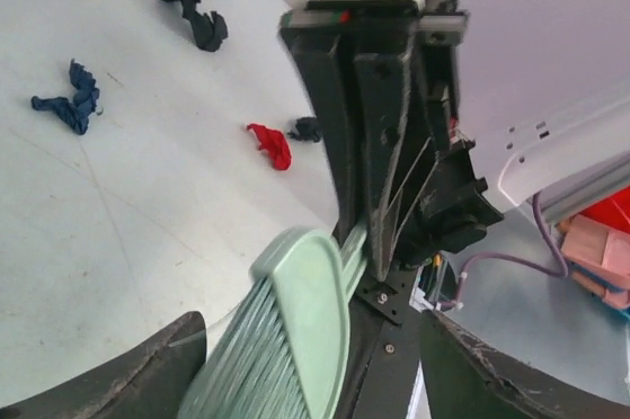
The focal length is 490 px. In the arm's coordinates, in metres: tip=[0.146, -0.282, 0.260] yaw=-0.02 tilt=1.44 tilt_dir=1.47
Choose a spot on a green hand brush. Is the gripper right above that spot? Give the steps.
Green hand brush: at (260, 400)
Where the gripper would land: (282, 339)
Gap right in the picture ≈ -0.005 m
Gap up in the picture ≈ -0.020 m
Picture right, in the arm's axes = (cos(yaw), sin(yaw)) = (cos(-0.02), sin(-0.02)) = (1.000, -0.020)
Picture up, in the arm's axes = (-sin(yaw), cos(yaw)) = (0.020, 1.000)
Move = gap right × picture right + gap up × picture up = -0.005 × (1.000, -0.020) + (-0.020) × (0.020, 1.000) = (-0.005, -0.020) m
Goal = tip + move = (0.146, -0.282) + (-0.005, -0.020) = (0.141, -0.302) m
Length of the move = √((-0.005)² + (-0.020)²) = 0.021 m
Lined up (within 0.02 m)? 0.021 ≥ 0.02, so no
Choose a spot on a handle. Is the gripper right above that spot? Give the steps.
Handle: at (353, 256)
Where the gripper would land: (282, 339)
Gap right in the picture ≈ 0.051 m
Gap up in the picture ≈ 0.062 m
Picture right, in the arm's axes = (cos(yaw), sin(yaw)) = (cos(-0.02), sin(-0.02)) = (1.000, -0.020)
Picture up, in the arm's axes = (-sin(yaw), cos(yaw)) = (0.020, 1.000)
Move = gap right × picture right + gap up × picture up = 0.051 × (1.000, -0.020) + 0.062 × (0.020, 1.000) = (0.052, 0.061) m
Goal = tip + move = (0.146, -0.282) + (0.052, 0.061) = (0.198, -0.221) m
Length of the move = √(0.052² + 0.061²) = 0.080 m
Lined up (within 0.02 m)? 0.080 ≥ 0.02, so no
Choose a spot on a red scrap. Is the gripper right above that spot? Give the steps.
Red scrap: at (274, 145)
Where the gripper would land: (282, 339)
Gap right in the picture ≈ 0.092 m
Gap up in the picture ≈ 0.311 m
Picture right, in the arm's axes = (cos(yaw), sin(yaw)) = (cos(-0.02), sin(-0.02)) = (1.000, -0.020)
Picture up, in the arm's axes = (-sin(yaw), cos(yaw)) = (0.020, 1.000)
Move = gap right × picture right + gap up × picture up = 0.092 × (1.000, -0.020) + 0.311 × (0.020, 1.000) = (0.098, 0.309) m
Goal = tip + move = (0.146, -0.282) + (0.098, 0.309) = (0.244, 0.027) m
Length of the move = √(0.098² + 0.309²) = 0.324 m
Lined up (within 0.02 m)? 0.324 ≥ 0.02, so no
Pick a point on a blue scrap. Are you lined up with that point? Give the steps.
Blue scrap: at (74, 112)
Where the gripper would land: (282, 339)
Gap right in the picture ≈ -0.096 m
Gap up in the picture ≈ 0.260 m
Picture right, in the arm's axes = (cos(yaw), sin(yaw)) = (cos(-0.02), sin(-0.02)) = (1.000, -0.020)
Picture up, in the arm's axes = (-sin(yaw), cos(yaw)) = (0.020, 1.000)
Move = gap right × picture right + gap up × picture up = -0.096 × (1.000, -0.020) + 0.260 × (0.020, 1.000) = (-0.091, 0.262) m
Goal = tip + move = (0.146, -0.282) + (-0.091, 0.262) = (0.055, -0.020) m
Length of the move = √((-0.091)² + 0.262²) = 0.277 m
Lined up (within 0.02 m)? 0.277 ≥ 0.02, so no
